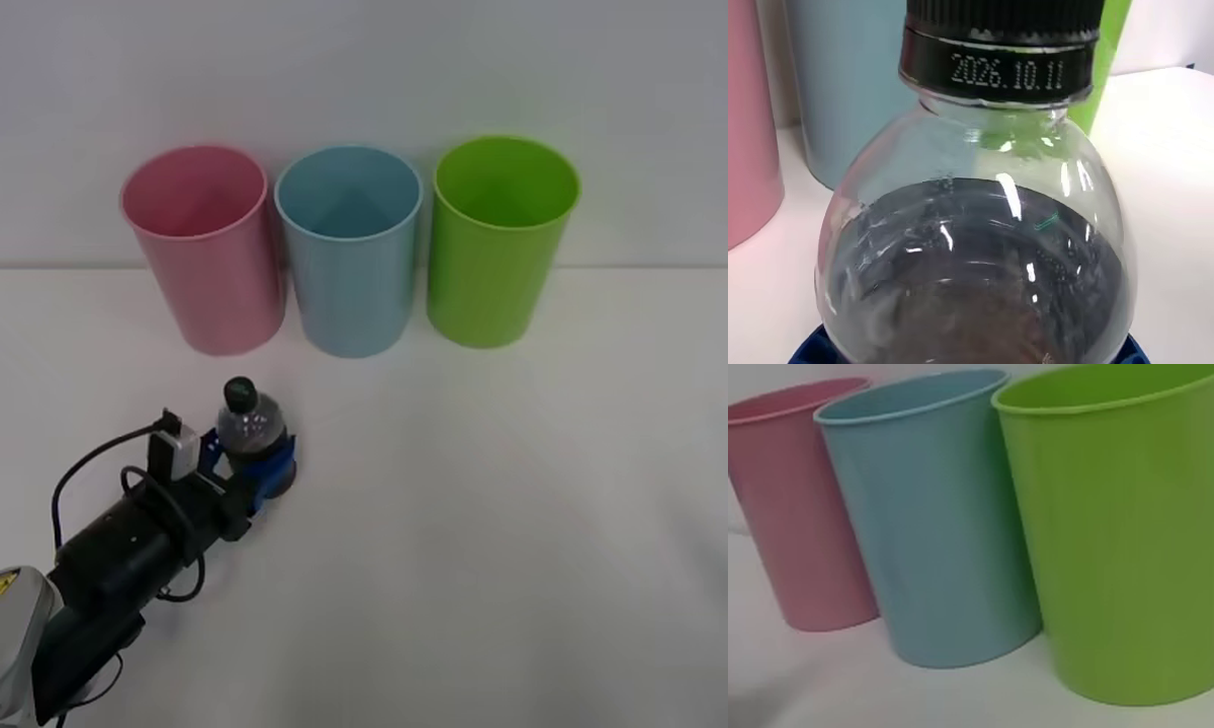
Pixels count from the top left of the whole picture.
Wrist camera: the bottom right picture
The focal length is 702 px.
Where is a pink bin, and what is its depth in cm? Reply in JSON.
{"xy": [796, 503], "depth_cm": 64.1}
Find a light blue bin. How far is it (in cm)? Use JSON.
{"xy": [941, 513], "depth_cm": 53.1}
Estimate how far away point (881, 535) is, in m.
0.557
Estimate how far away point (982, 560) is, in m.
0.562
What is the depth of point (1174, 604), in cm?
46.9
